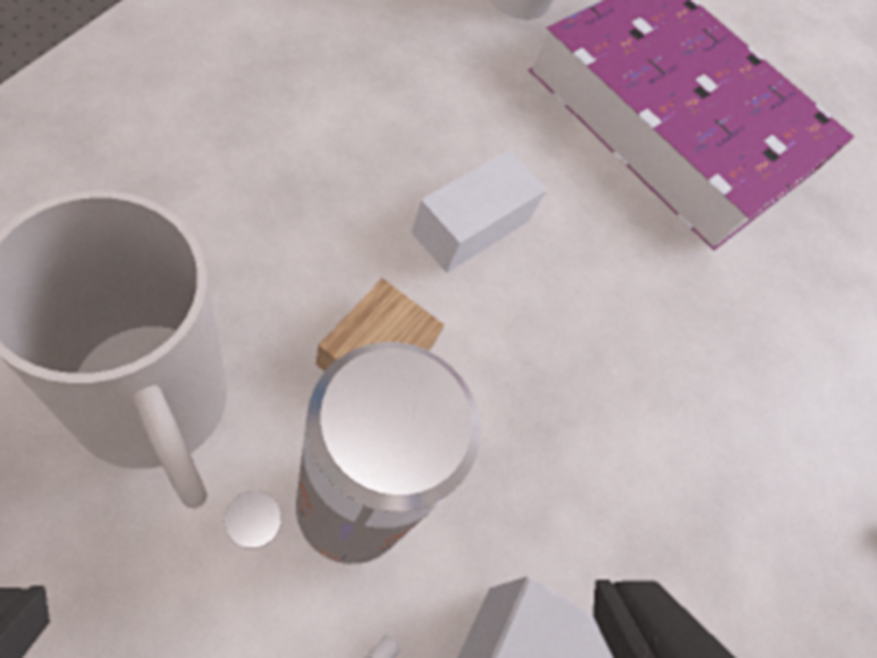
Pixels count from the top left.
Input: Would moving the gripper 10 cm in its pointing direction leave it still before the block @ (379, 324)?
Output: Yes.
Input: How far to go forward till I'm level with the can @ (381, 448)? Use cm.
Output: 9.1 cm.
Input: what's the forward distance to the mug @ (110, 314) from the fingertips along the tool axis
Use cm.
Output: 22.0 cm.
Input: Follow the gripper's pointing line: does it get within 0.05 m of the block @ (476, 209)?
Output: No.
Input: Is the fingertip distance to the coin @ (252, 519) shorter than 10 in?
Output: Yes.
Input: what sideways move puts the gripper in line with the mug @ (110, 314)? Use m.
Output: 0.119 m left.
